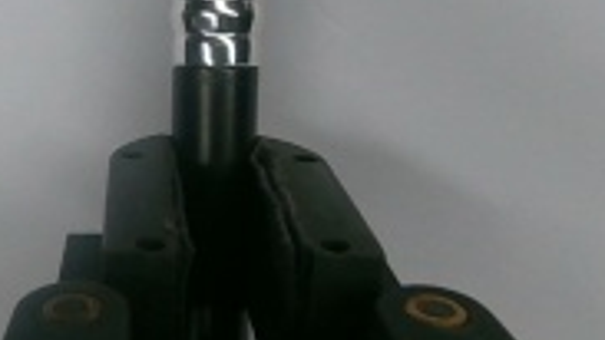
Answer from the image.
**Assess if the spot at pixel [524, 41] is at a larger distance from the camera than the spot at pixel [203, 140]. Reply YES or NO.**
YES

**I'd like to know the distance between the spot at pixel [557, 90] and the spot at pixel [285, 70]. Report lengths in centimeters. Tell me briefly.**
Estimated: 4.4 centimeters.

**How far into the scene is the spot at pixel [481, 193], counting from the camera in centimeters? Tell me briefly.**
Maybe 12.7 centimeters.

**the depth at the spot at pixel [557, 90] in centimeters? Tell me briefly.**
Estimated at 12.8 centimeters.

